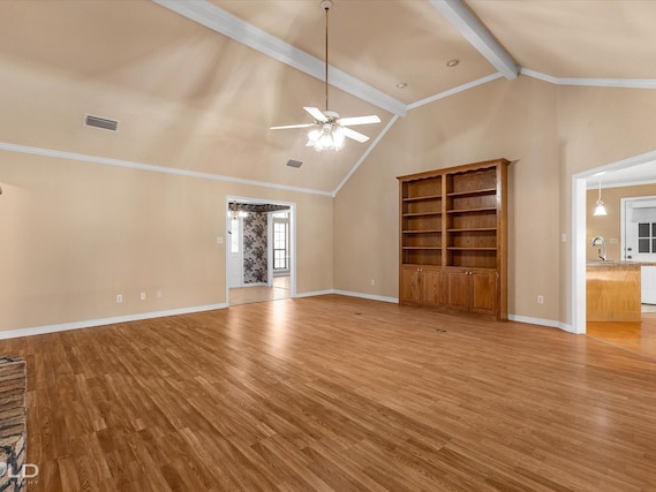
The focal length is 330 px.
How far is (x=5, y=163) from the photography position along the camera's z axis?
14.7 ft

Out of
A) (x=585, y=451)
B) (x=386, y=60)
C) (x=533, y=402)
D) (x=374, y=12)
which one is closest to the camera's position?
(x=585, y=451)

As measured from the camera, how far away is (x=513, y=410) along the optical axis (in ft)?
8.05

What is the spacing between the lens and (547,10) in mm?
2993

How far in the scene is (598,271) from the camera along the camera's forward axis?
5.31 metres

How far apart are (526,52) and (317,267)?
5.65m

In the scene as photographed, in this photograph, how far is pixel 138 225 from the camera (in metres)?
5.53

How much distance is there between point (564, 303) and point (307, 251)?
5056 mm

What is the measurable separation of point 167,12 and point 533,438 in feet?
16.4

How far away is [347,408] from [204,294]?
4.55 m

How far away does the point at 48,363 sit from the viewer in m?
3.47

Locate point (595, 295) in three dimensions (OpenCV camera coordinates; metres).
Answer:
(4.28, 0.79, 5.30)

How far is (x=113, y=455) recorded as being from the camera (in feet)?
6.44

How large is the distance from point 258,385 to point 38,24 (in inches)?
163

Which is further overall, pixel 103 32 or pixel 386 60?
pixel 386 60

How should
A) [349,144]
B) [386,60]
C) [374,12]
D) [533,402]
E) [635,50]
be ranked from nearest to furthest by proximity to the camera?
[533,402] → [635,50] → [374,12] → [386,60] → [349,144]

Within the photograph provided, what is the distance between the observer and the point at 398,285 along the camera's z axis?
6.90 metres

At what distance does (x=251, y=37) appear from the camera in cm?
415

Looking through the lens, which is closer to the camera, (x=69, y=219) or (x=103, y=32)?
(x=103, y=32)

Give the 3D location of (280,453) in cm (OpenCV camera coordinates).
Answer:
(-28, 124, 198)

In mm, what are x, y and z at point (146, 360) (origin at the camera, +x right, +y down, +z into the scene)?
(-1946, 1227, 3565)

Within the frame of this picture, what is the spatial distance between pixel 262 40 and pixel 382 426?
178 inches

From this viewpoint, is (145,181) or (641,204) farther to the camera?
(641,204)
